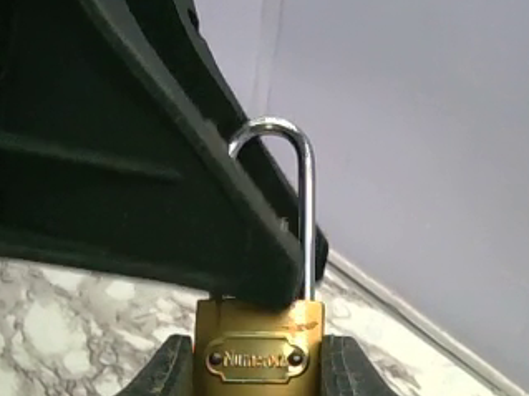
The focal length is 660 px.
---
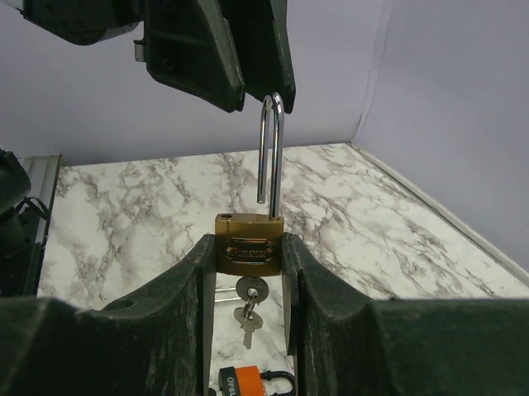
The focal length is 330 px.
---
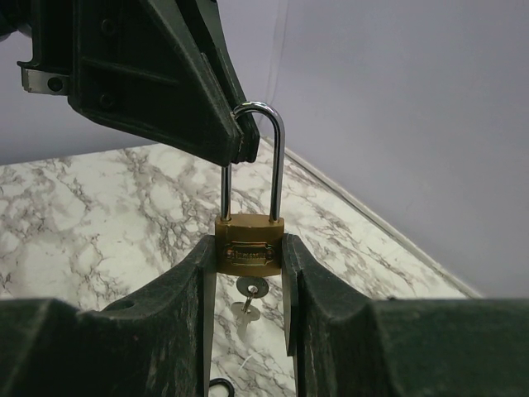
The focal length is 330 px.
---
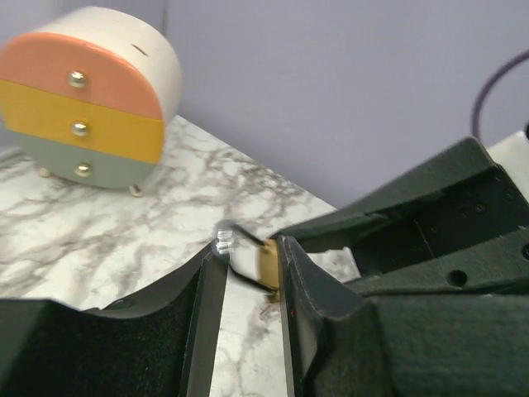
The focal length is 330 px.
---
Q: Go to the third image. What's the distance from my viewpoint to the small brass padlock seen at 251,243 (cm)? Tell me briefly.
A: Its depth is about 13.9 centimetres.
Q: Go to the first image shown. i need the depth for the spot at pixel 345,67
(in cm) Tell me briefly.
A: 81.8 centimetres from the camera.
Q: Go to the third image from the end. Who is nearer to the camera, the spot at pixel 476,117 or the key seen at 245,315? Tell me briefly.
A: The key seen at 245,315 is closest.
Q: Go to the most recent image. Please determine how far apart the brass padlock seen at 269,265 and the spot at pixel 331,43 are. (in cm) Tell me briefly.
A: ~58.7 centimetres
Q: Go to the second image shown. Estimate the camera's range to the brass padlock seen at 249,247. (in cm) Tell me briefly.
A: I'd say 13.9 centimetres.
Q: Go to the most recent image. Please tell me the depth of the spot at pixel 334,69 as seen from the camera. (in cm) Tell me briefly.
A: Approximately 64.4 centimetres.
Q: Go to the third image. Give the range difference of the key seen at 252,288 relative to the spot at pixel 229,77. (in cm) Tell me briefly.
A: That's about 2.4 centimetres.
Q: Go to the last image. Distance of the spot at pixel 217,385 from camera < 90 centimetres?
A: Yes
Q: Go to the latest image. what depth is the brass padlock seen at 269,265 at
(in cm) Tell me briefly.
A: The brass padlock seen at 269,265 sits about 15.8 centimetres away.
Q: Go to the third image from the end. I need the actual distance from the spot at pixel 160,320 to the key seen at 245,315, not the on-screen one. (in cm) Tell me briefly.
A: I get 10.3 centimetres.
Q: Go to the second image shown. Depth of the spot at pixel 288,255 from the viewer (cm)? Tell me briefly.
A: Roughly 11.8 centimetres from the viewpoint.
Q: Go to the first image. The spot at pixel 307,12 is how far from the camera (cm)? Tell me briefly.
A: Somewhere near 85.5 centimetres.
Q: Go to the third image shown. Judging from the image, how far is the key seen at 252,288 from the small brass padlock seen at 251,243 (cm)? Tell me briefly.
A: Around 2.7 centimetres, point to point.
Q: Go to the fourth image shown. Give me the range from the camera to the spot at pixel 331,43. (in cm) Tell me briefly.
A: 62.3 centimetres from the camera.
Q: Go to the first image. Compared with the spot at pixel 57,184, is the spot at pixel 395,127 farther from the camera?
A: Yes
